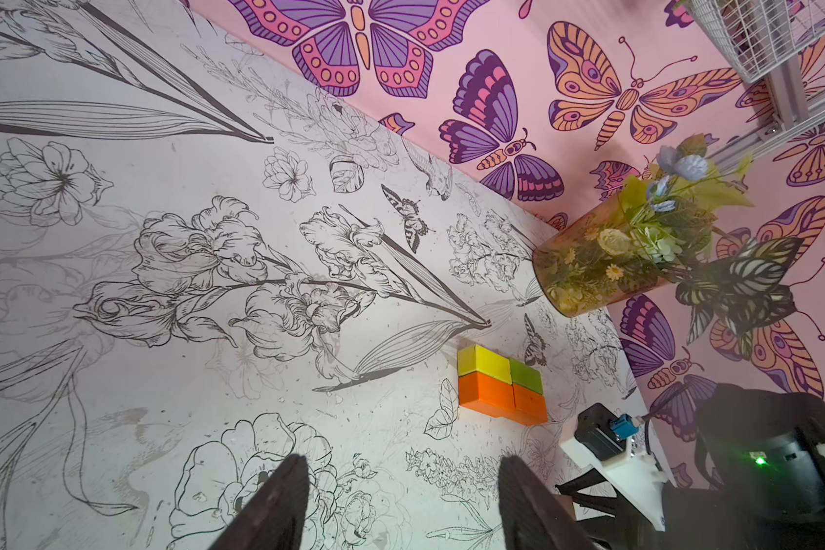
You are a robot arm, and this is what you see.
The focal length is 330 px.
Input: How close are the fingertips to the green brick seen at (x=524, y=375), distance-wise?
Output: Around 350 millimeters.
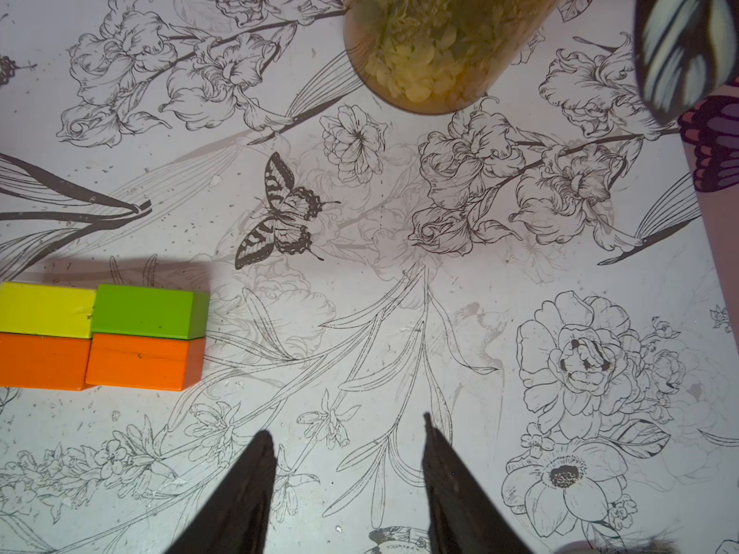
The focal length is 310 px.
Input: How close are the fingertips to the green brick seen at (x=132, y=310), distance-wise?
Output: Around 178 millimeters.
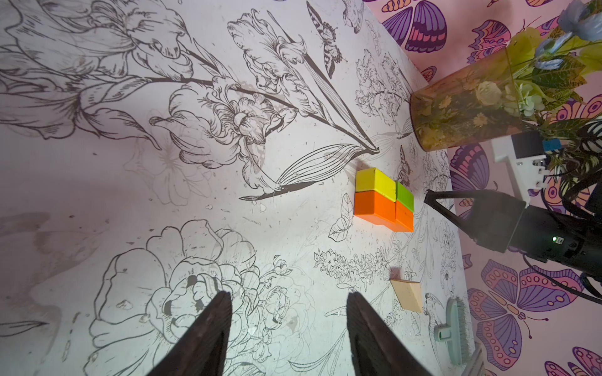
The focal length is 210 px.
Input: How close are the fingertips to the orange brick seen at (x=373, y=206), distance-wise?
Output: Around 202 millimeters.
